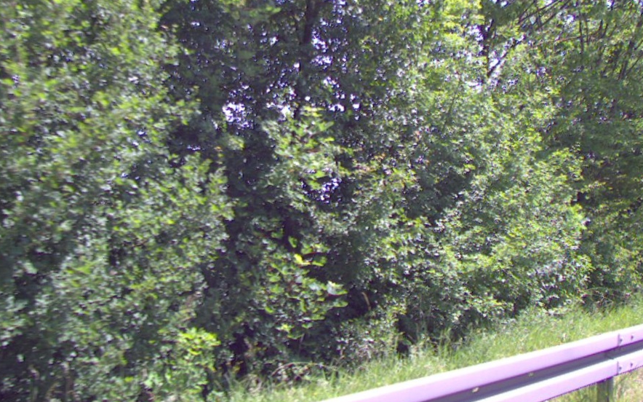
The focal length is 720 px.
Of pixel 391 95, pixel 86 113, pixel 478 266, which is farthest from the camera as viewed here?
pixel 391 95

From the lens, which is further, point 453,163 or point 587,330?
point 453,163

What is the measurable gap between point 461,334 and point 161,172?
5.08 metres

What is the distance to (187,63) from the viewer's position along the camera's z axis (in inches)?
301

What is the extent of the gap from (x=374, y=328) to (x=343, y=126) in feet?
7.23

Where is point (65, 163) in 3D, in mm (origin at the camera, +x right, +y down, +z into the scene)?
(-1805, -259, 4892)

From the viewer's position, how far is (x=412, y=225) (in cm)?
963

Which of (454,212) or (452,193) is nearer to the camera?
(454,212)

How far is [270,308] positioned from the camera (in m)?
7.79

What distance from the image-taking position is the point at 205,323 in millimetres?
7026

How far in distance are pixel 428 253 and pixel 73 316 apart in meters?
5.59

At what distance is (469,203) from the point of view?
9519mm

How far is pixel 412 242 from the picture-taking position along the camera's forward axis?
28.9ft

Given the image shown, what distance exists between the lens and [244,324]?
761 centimetres

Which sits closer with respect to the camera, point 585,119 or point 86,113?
point 86,113

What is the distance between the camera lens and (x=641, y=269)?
1666cm

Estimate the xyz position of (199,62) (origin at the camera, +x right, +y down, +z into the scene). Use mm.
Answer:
(-1403, -1529, 8232)

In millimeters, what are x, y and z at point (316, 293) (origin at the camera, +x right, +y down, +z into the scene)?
(-77, 990, 8103)

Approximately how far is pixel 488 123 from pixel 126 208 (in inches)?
241

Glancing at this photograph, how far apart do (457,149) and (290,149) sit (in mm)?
3009

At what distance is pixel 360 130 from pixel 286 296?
2485 mm

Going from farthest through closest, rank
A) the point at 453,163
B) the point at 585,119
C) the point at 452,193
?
the point at 585,119 → the point at 453,163 → the point at 452,193

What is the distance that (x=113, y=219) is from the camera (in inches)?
234
